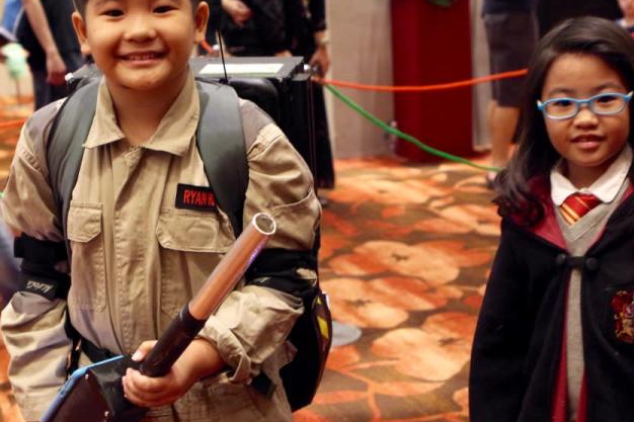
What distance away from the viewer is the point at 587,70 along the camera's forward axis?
1.92 m

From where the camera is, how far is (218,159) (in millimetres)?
1711

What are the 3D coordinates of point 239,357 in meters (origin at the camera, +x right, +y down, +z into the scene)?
(-0.12, 0.22, 1.64)

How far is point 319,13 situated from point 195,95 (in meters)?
4.03

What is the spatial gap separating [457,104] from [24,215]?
19.0 ft

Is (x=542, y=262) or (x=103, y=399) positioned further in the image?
(x=542, y=262)

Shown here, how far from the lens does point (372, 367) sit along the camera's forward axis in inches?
153

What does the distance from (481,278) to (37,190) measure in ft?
10.7

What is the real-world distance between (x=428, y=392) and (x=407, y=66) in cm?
393

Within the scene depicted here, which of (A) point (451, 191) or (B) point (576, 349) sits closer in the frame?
(B) point (576, 349)

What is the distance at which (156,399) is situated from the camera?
156cm

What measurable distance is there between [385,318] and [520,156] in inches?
94.3

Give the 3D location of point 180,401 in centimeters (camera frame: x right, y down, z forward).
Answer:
(-22, 30, 176)

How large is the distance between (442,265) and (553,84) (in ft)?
10.2

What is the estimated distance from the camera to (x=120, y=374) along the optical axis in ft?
5.36

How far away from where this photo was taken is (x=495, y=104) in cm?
645

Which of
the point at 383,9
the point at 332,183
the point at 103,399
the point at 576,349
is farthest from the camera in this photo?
the point at 383,9

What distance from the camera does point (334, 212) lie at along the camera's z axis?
6.10m

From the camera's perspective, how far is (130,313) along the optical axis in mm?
1718

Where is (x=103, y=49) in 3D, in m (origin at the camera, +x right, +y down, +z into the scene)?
(-0.32, -0.24, 1.67)

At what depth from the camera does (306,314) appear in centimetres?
182

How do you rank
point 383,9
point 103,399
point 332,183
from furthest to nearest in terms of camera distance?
point 383,9 → point 332,183 → point 103,399

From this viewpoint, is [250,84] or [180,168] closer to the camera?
[180,168]
